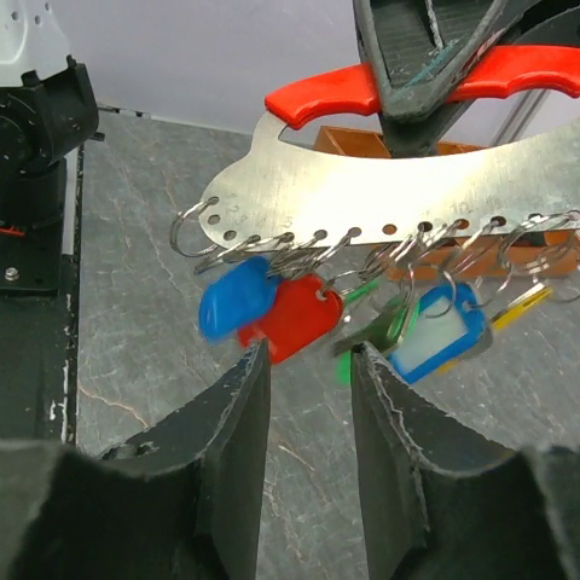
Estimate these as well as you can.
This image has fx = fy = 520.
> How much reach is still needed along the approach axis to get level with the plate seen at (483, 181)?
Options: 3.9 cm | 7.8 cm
3.9 cm
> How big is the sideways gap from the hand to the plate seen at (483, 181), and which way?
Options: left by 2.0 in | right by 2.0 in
right by 2.0 in
